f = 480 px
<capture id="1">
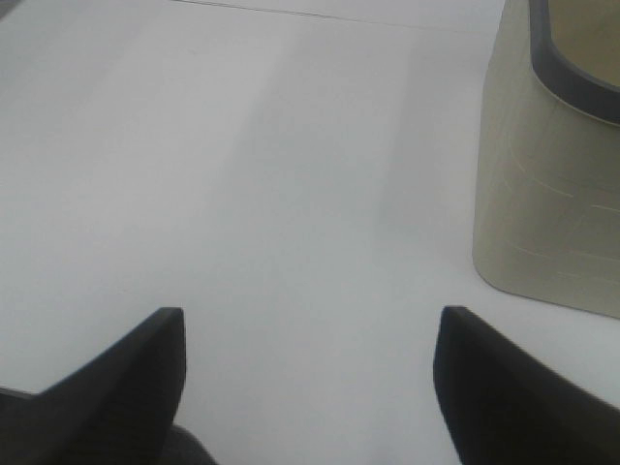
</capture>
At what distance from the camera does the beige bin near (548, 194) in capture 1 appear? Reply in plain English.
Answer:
The beige bin near (548, 194) in capture 1 appears at a camera distance of 12.3 in.
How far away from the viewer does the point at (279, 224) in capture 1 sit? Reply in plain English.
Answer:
The point at (279, 224) in capture 1 sits 17.1 in from the camera.
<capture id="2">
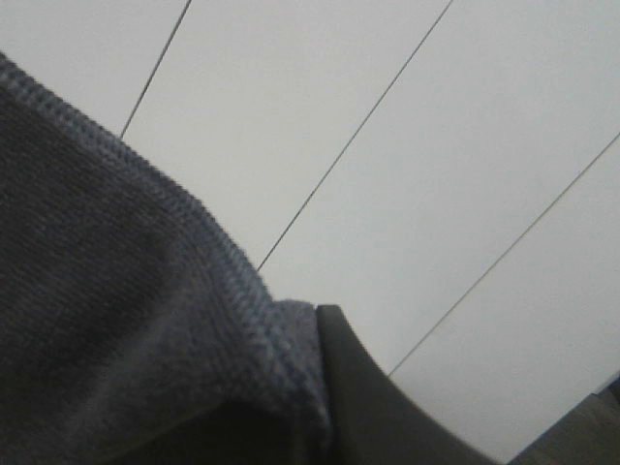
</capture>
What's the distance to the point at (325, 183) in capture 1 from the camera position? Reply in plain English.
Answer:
The depth of the point at (325, 183) in capture 1 is 18.4 in.
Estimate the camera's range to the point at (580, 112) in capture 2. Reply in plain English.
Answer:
Looking through the camera, the point at (580, 112) in capture 2 is about 28.4 in away.
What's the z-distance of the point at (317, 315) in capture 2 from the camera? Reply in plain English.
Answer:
Measured from the camera, the point at (317, 315) in capture 2 is 4.3 in away.
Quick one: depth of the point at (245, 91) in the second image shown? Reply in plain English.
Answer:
Along the camera's viewing axis, the point at (245, 91) in the second image shown is 31.7 in out.
